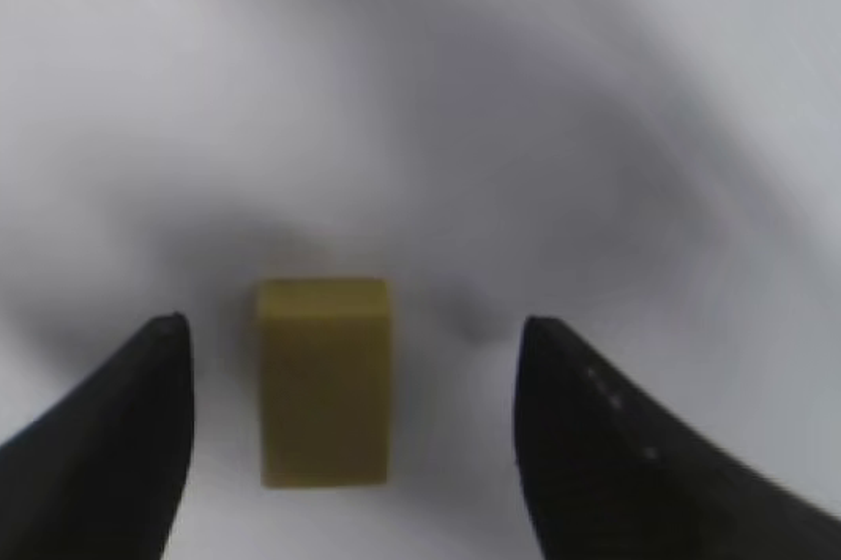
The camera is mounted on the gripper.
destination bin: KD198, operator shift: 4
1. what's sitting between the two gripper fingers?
a mustard-yellow rectangular block is between the two fingers.
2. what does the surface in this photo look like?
it's a pale, whitish-grey surface with soft, blurry shadows across it.
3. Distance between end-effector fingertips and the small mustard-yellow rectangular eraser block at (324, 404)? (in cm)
1 cm.
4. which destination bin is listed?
bin KD198
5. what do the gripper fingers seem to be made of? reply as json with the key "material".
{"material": "plastic or rubber"}
